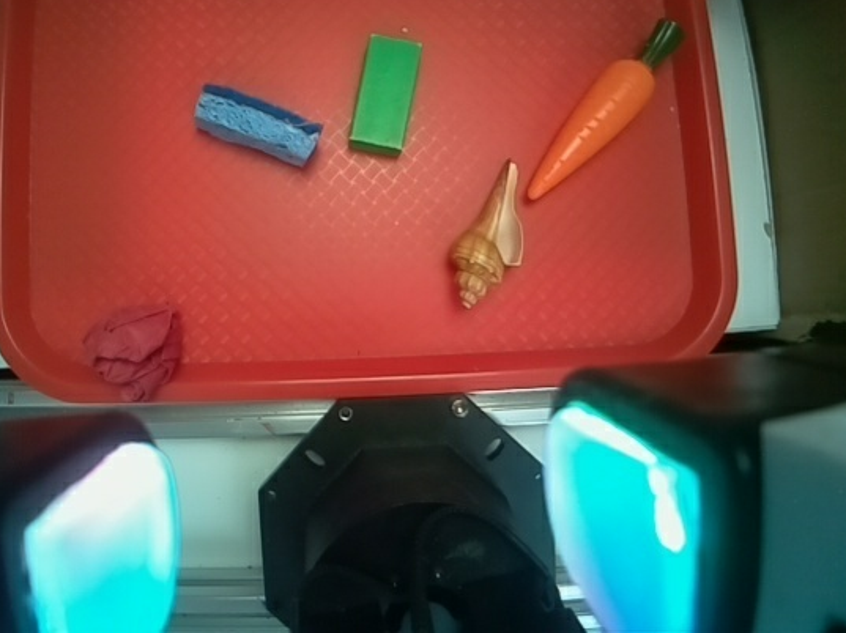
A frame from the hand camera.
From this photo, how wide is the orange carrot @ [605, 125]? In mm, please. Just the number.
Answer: 28
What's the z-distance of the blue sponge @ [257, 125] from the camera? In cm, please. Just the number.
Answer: 28
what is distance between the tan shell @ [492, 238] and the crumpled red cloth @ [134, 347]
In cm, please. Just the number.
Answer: 19
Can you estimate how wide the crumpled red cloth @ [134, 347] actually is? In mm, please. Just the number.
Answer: 50
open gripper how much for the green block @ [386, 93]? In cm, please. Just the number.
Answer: 3
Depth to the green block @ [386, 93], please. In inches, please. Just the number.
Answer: 11
